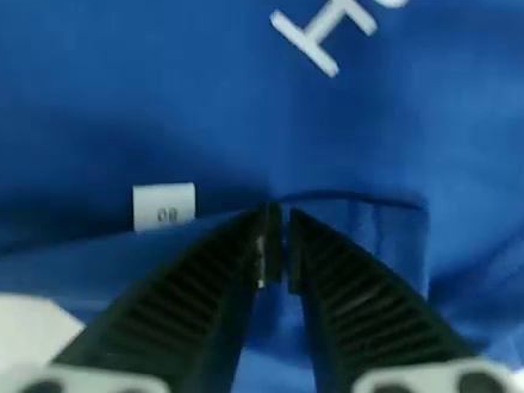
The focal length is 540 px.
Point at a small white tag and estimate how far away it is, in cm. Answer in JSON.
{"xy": [161, 205], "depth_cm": 14.6}
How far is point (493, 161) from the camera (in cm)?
14.7
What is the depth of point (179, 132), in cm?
14.3
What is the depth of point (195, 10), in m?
0.14
